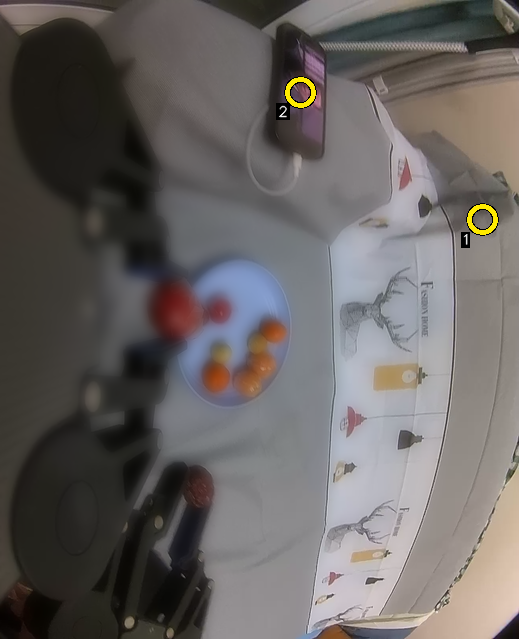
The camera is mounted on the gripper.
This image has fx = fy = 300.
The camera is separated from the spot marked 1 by 486mm.
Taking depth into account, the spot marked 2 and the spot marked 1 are 524mm apart.
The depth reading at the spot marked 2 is 235mm.
